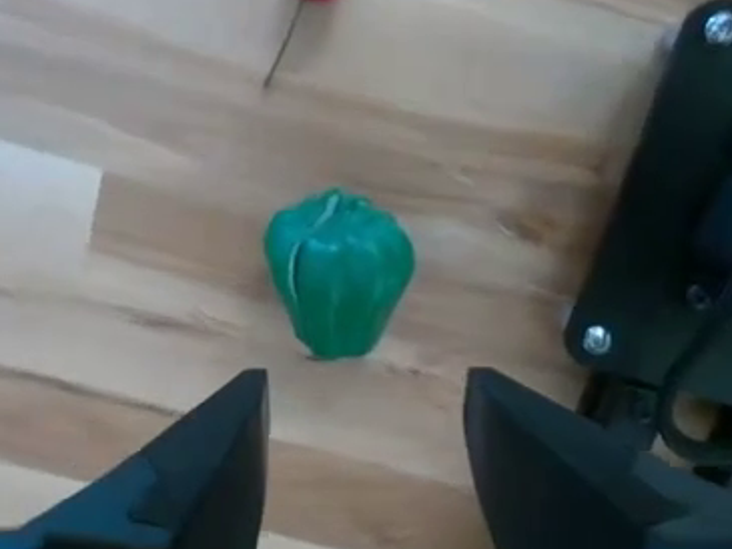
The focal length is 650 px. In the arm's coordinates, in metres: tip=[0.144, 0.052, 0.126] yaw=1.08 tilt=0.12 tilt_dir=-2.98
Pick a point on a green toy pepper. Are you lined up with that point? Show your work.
Green toy pepper: at (337, 245)
Going straight down, the gripper lands at: (368, 264)
Gap right in the picture ≈ -0.010 m
Gap up in the picture ≈ 0.005 m
Picture right, in the arm's axes = (cos(yaw), sin(yaw)) = (cos(1.08), sin(1.08)) = (0.471, 0.882)
Picture up, in the arm's axes = (-sin(yaw), cos(yaw)) = (-0.882, 0.471)
Move = gap right · picture right + gap up · picture up = -0.010 · (0.471, 0.882) + 0.005 · (-0.882, 0.471) = (-0.009, -0.006) m
Goal = tip + move = (0.144, 0.052) + (-0.009, -0.006) = (0.135, 0.046) m
Length of the move = √((-0.009)² + (-0.006)²) = 0.011 m
Lined up (within 0.02 m)? 0.011 < 0.02, so yes
